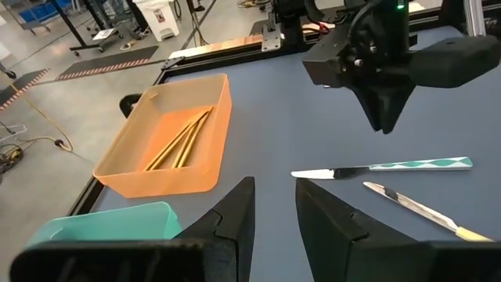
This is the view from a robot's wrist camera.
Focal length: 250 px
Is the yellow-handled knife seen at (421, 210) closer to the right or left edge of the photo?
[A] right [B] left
[A] right
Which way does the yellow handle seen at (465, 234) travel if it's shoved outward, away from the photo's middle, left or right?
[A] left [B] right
[B] right
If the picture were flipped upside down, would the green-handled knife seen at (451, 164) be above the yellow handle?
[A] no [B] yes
[A] no
